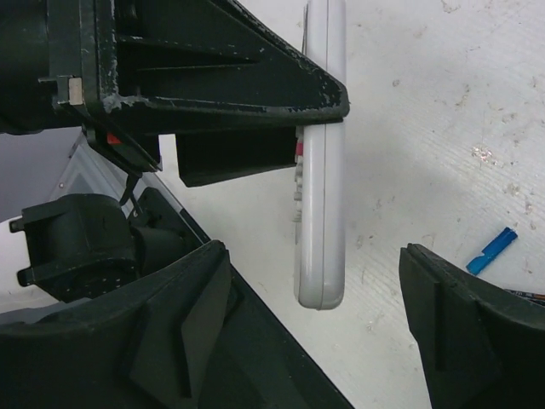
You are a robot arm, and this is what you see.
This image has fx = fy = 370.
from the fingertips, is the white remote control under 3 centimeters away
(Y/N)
N
